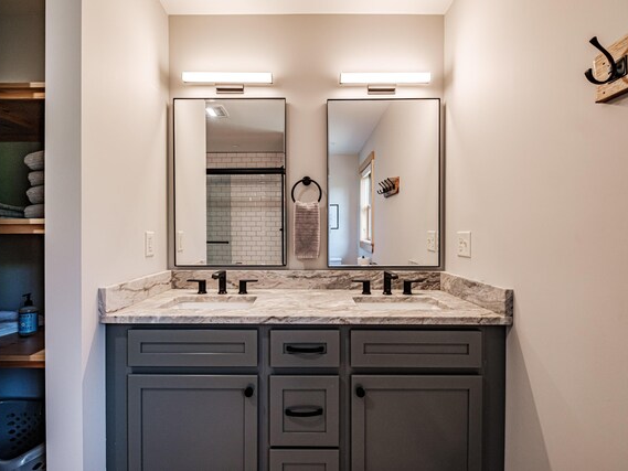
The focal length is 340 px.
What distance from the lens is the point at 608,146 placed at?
90 cm

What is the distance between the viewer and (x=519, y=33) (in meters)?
1.27

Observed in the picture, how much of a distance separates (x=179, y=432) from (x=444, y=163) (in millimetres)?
1851

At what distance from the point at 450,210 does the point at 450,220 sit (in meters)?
0.05

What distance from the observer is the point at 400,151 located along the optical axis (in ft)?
6.40

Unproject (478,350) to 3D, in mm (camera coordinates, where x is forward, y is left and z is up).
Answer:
(1343, -640, -448)

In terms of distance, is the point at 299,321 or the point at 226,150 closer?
the point at 299,321

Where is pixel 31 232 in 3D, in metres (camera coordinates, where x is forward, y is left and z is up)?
(1.14, 0.99, 0.01)

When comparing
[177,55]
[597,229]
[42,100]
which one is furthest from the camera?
[177,55]

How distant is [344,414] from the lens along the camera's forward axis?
1.33m

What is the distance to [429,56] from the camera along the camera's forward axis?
1953mm

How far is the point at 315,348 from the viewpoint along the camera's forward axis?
1324 mm

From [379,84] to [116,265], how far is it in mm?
1642

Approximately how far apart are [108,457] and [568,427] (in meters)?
1.61

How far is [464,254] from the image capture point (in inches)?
67.1

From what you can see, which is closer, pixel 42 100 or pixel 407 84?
pixel 42 100

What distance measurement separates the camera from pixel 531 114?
1195mm

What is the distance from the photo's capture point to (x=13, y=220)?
44.0 inches

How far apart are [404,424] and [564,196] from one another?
98 centimetres

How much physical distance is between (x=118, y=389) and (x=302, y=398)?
0.72 meters

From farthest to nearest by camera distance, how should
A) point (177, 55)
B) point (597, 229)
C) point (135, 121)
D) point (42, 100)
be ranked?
1. point (177, 55)
2. point (135, 121)
3. point (42, 100)
4. point (597, 229)

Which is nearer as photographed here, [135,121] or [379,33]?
[135,121]

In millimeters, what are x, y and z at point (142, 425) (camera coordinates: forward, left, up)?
(1295, 669, -741)
